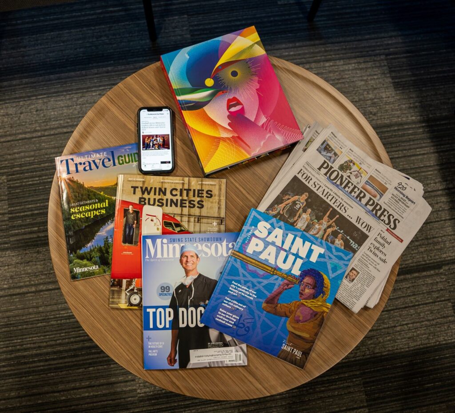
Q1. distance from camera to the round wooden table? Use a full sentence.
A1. The range from the camera to the round wooden table is 1.31 meters.

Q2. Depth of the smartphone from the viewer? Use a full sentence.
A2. The camera is separated from the smartphone by 1.31 meters.

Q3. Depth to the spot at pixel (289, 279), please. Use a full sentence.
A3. In this image, the depth of the spot at pixel (289, 279) is roughly 1.25 meters.

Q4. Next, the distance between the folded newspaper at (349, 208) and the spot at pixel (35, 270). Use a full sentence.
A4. Between the folded newspaper at (349, 208) and the spot at pixel (35, 270), the distance is 0.93 meters.

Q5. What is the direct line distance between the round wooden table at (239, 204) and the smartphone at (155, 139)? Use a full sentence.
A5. The Euclidean distance from the round wooden table at (239, 204) to the smartphone at (155, 139) measures 0.23 meters.

